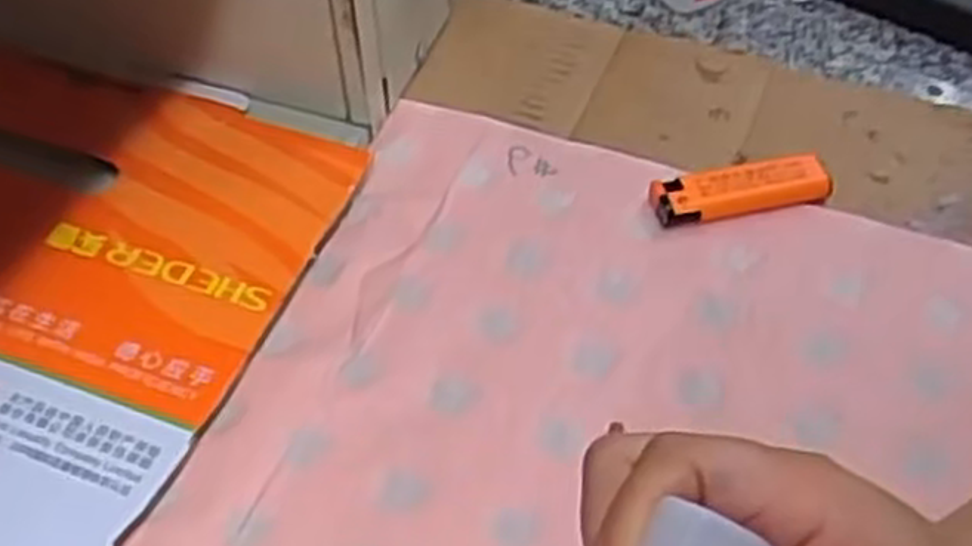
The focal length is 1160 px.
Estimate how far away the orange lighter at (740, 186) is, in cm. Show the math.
Edge pixels: (649, 205), (829, 176)
Physical size ≈ 8.4 cm
Size in the image = √((829 − 649)² + (205 − 176)²) = 182 px
Depth = focal length × physical size / size in the image = 1160 × 8.4 / 182 = 53.5 cm
